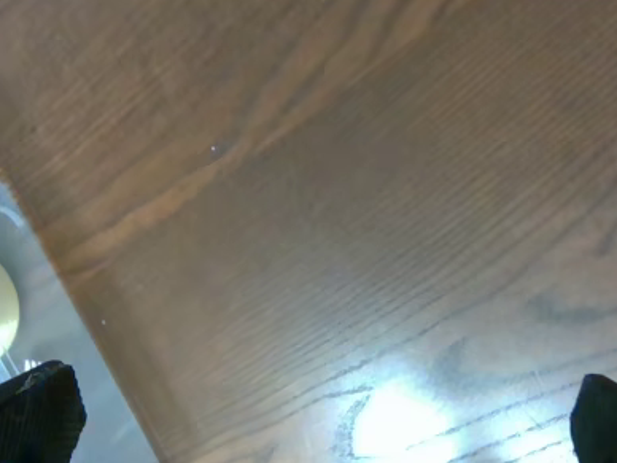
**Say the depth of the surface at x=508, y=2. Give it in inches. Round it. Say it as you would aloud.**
Twelve inches

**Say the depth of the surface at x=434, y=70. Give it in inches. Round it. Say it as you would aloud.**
Thirteen inches

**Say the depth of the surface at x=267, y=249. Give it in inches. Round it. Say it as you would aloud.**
Fourteen inches

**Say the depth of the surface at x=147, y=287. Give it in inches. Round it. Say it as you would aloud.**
Fifteen inches

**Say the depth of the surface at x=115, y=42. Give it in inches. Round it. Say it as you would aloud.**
Fourteen inches

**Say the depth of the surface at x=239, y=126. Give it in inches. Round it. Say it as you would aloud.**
Fourteen inches

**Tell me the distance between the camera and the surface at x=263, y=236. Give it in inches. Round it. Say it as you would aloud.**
Fourteen inches

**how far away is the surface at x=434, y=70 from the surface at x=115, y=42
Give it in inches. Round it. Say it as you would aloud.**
Nine inches

